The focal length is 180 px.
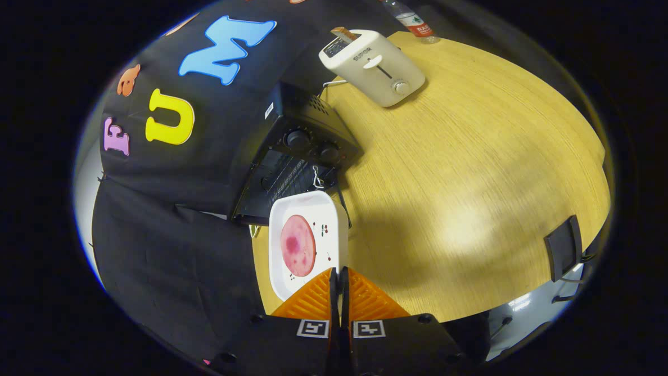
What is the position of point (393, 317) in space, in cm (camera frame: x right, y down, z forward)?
(3.0, 7.8, 6.7)

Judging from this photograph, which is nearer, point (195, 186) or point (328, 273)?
point (328, 273)

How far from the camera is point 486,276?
12.7 cm

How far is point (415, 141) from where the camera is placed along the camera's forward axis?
0.281m

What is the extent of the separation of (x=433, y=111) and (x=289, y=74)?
0.544 meters

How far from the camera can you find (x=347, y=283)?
10.9cm

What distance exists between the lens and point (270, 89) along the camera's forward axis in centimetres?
56.0

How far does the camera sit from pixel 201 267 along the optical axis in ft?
2.040

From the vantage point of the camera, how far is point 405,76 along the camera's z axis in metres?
0.242

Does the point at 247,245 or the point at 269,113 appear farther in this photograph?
the point at 247,245

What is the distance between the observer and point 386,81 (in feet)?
0.826

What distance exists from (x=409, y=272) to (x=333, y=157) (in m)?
0.247

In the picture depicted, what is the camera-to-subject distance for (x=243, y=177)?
12.34 inches

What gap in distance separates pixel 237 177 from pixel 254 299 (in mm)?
739

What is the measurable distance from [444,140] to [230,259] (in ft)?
3.337

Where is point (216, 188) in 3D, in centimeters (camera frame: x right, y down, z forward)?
(-65.7, -0.2, 85.8)

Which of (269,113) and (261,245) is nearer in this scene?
(269,113)
